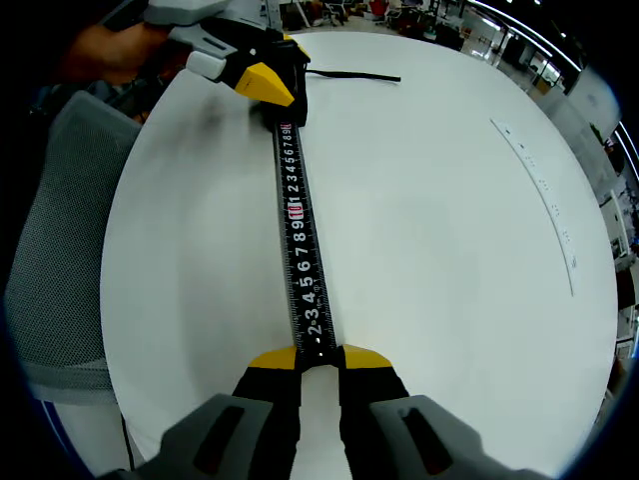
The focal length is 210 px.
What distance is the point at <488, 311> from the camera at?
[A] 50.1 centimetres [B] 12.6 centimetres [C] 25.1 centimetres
B
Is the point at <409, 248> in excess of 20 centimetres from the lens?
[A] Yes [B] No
B
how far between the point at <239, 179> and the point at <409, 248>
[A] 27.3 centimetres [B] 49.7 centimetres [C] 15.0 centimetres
C
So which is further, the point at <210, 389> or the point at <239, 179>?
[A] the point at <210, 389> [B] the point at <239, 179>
B
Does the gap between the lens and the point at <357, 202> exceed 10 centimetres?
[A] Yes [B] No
A
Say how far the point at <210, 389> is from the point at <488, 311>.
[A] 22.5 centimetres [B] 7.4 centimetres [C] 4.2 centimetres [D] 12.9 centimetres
A
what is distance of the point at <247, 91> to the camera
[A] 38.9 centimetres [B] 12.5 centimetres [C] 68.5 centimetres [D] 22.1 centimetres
B
